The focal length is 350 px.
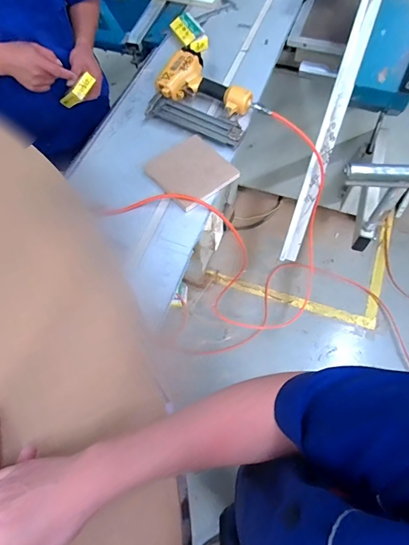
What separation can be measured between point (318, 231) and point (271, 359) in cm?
66.8

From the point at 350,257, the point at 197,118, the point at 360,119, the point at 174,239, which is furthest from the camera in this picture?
the point at 350,257

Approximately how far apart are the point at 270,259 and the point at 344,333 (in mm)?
489

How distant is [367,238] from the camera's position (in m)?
1.068

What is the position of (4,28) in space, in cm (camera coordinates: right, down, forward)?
(-45.0, -55.2, 78.6)

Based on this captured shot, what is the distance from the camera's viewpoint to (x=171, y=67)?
0.922 meters

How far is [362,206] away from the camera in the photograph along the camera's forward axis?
45.28 inches

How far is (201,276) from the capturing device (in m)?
1.593

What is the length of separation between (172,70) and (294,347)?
3.673 feet

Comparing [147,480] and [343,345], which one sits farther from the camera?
[343,345]

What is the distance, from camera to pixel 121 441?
350mm

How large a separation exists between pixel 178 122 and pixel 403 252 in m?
1.360

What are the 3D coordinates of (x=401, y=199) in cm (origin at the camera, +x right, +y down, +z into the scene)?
(89.0, -32.7, 157.0)

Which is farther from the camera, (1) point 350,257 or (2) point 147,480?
(1) point 350,257

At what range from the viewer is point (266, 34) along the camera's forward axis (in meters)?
1.110

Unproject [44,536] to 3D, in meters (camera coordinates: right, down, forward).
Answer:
(-0.143, 0.238, 0.313)

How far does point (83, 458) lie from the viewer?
0.336 meters

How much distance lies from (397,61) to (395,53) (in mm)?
22

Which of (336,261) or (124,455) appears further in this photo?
(336,261)

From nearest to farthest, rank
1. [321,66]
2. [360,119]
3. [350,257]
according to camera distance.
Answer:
[321,66], [360,119], [350,257]

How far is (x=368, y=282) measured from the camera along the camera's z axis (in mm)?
1647

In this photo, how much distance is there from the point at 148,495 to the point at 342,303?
1382 millimetres

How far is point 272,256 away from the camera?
1771mm
